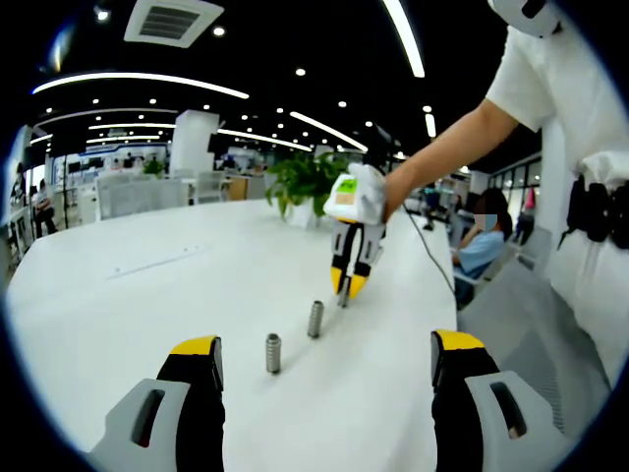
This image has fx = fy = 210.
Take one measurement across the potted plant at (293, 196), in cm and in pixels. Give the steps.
True size ≈ 27.0 cm
Edges: (283, 218), (313, 157)
Size in the image = √((313 - 283)² + (218 - 157)²) = 68 px
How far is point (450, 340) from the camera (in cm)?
8.4
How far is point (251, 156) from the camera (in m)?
5.60
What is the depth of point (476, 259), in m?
0.92
